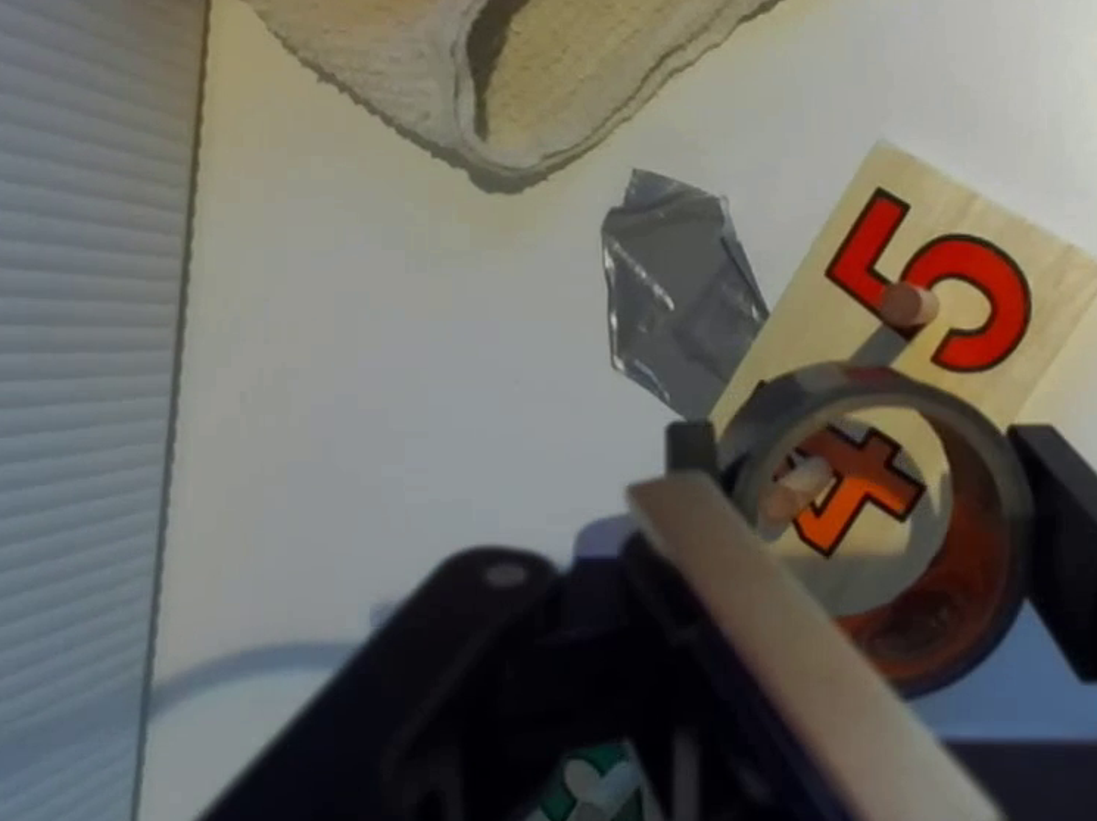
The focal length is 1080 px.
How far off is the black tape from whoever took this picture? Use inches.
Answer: about 6.4 inches
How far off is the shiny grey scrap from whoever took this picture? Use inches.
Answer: about 9.8 inches
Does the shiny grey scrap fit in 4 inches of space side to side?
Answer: yes
